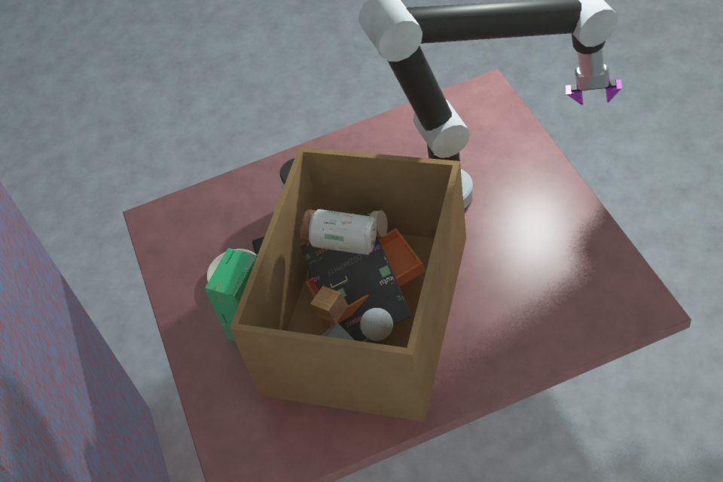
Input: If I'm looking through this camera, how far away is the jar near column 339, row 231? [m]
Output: 1.62 meters
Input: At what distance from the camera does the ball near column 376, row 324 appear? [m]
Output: 1.61 meters
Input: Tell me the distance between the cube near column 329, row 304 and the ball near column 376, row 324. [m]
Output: 0.09 meters
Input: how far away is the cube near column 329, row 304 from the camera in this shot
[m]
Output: 1.59 meters
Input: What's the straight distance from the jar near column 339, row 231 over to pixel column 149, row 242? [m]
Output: 0.51 meters
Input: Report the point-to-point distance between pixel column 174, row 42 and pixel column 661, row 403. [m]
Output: 2.19 meters
